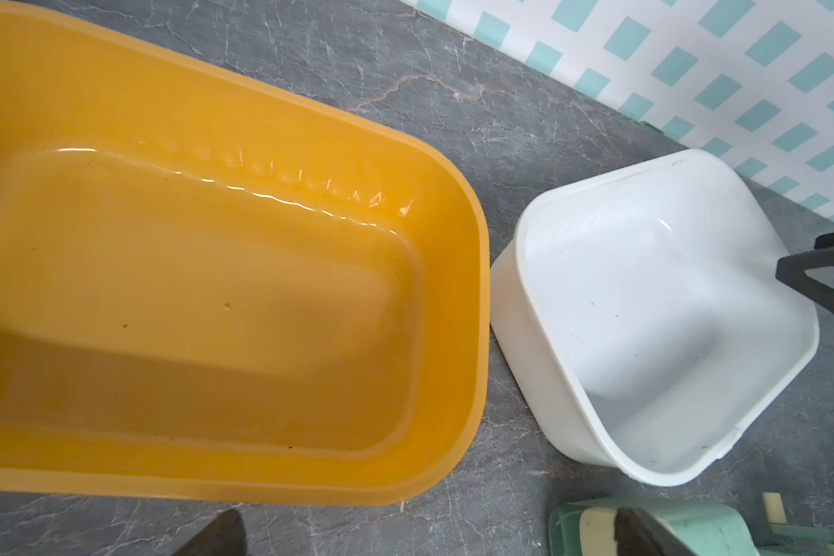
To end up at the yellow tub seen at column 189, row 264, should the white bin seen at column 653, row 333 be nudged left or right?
Left

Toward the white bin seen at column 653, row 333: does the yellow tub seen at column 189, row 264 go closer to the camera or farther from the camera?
Farther

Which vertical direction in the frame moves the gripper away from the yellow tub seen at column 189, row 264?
Down

